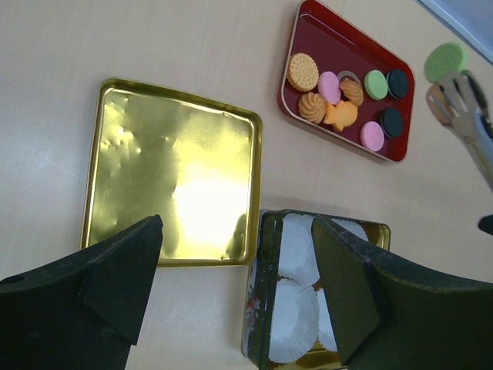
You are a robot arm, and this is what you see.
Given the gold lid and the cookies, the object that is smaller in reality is the cookies.
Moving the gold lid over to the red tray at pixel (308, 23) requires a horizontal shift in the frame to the right.
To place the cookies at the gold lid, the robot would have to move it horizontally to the left in the image.
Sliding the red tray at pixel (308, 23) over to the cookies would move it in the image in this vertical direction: down.
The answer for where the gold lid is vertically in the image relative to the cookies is down.
